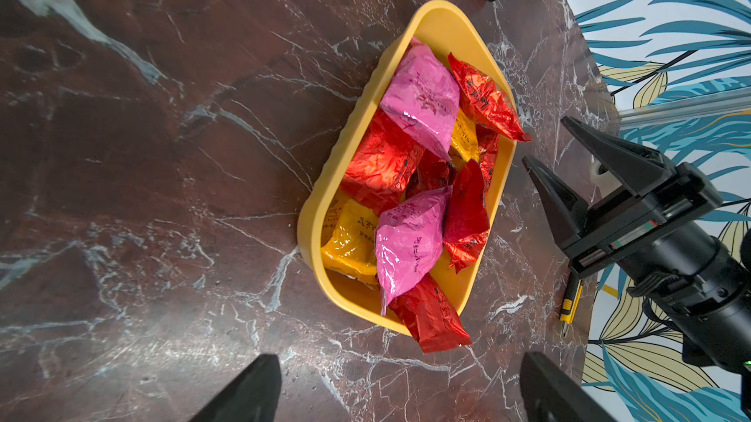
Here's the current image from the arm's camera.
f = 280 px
From what the wrist cam shows, up or down to be dead-on the shallow yellow-orange plastic storage box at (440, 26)?
=> Up.
can u tell if the shallow yellow-orange plastic storage box is left or right of gripper
=> Right.
What is the projected distance from the fingertips to the shallow yellow-orange plastic storage box along the approach direction?
=> 22.3 cm.
